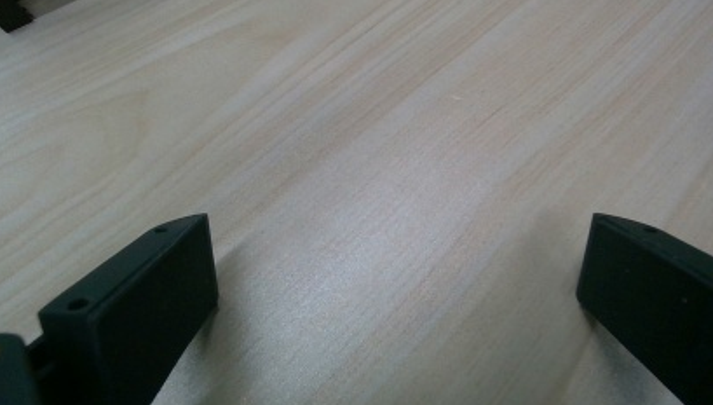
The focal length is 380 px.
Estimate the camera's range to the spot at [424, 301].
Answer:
Approx. 118 mm
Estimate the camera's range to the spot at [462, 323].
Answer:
Approx. 115 mm
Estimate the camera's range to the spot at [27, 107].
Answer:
Approx. 159 mm
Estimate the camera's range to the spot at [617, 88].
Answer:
Approx. 158 mm
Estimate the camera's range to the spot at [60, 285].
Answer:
Approx. 123 mm
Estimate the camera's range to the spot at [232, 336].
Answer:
Approx. 115 mm
